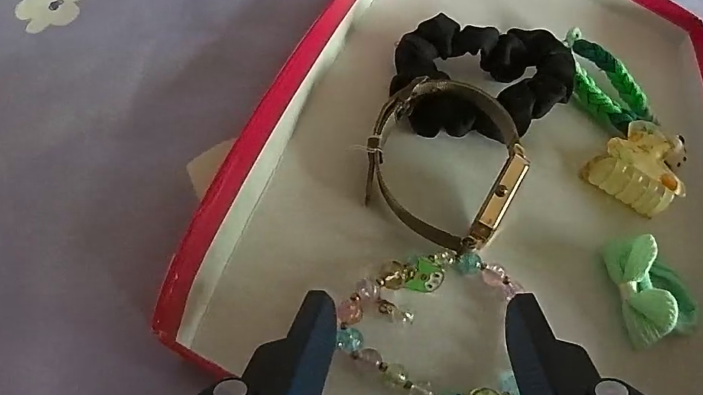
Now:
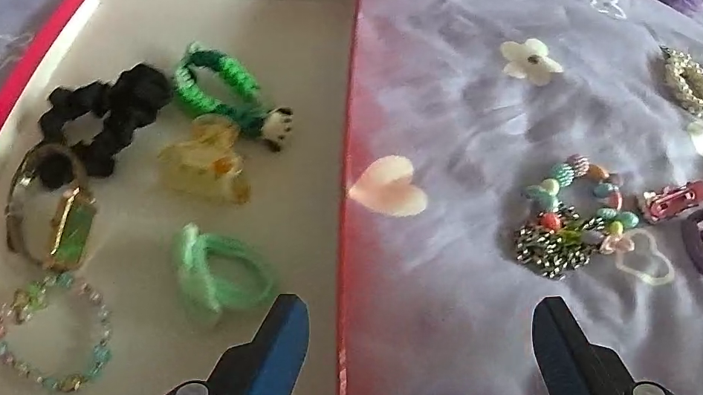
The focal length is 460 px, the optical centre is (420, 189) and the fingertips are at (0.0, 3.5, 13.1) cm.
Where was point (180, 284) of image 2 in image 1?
[627, 298]
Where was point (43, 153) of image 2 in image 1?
[438, 88]
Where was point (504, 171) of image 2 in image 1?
out of view
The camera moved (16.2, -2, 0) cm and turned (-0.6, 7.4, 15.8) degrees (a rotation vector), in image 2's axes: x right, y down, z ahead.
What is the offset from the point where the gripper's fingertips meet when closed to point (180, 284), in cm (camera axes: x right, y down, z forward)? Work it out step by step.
Same point in image 1: (627, 298)
Lens distortion: too large to triangulate
Estimated depth ≈ 16.5 cm
Right of the camera ≈ -9.7 cm
Down from the camera ≈ 3.9 cm
From the fingertips = (right, down, depth) − fingertips = (-9.7, 3.9, 16.5) − (0.0, 3.5, 13.1) = (-9.7, 0.4, 3.4) cm
If I closed now, would that point be between the fingertips? no
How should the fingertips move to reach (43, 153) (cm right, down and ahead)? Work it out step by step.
Same point in image 1: (438, 88)
Lens distortion: too large to triangulate
Estimated depth ≈ 17.2 cm
Right of the camera ≈ -18.9 cm
Down from the camera ≈ -1.8 cm
From the fingertips = (right, down, depth) − fingertips = (-18.9, -1.8, 17.2) − (0.0, 3.5, 13.1) = (-18.9, -5.3, 4.1) cm
If I closed now, would that point be between the fingertips? no
